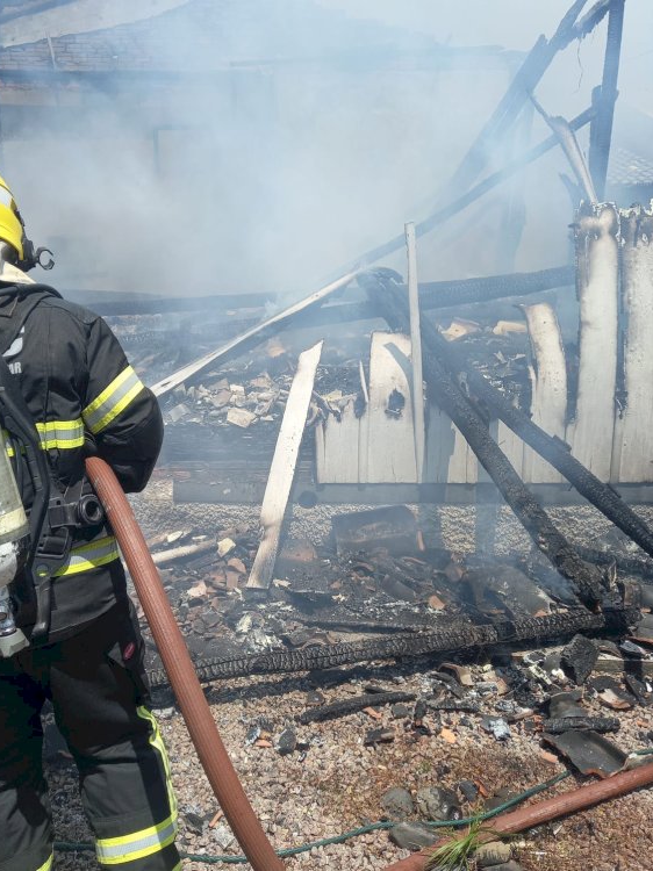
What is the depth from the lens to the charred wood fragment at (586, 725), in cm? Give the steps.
Edges: (542, 724), (620, 724)
Actual span across the view ≈ 38.7 cm
Span in the image = 620 - 542 = 78 px
Focal length ≈ 660 px
Depth = focal length · actual span / span in the image = 660 · 38.7 / 78 = 327.5 cm
